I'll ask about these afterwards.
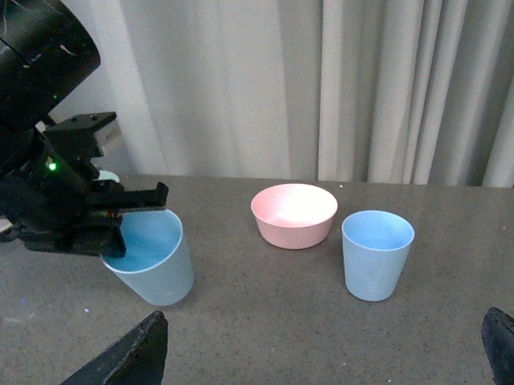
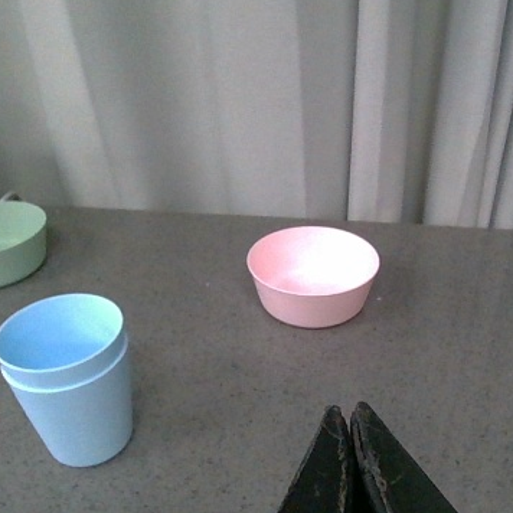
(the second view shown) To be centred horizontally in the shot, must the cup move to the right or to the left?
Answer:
right
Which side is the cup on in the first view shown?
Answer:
right
